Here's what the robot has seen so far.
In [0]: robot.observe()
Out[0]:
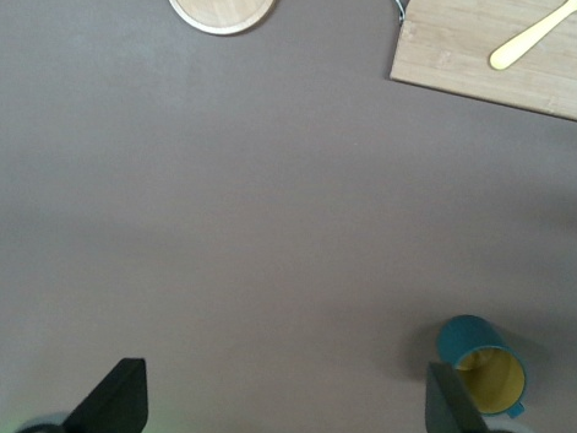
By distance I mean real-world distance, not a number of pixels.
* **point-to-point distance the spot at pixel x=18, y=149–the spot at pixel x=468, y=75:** 55.6 centimeters.
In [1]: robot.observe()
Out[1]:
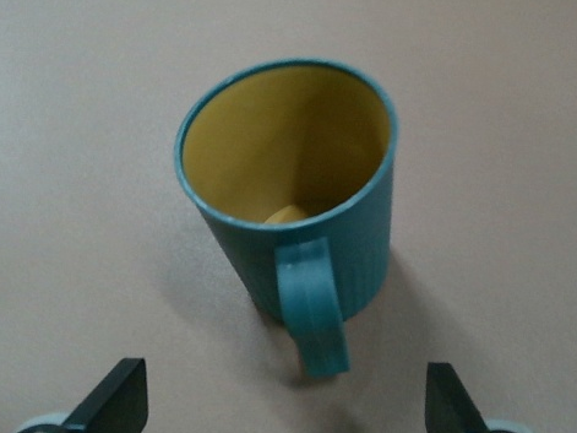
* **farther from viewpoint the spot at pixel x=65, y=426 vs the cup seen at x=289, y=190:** The cup seen at x=289, y=190.
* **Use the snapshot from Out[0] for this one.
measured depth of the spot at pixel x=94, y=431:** 12.1 centimeters.
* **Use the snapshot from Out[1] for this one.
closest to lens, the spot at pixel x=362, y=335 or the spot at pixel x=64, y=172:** The spot at pixel x=362, y=335.
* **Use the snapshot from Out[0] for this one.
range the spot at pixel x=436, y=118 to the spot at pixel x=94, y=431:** 51.2 centimeters.
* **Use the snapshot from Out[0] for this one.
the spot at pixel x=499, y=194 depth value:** 55.6 centimeters.
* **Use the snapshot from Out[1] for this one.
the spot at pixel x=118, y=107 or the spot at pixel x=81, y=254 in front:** The spot at pixel x=81, y=254.
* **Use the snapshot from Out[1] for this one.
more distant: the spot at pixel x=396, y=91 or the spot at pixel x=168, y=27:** The spot at pixel x=168, y=27.
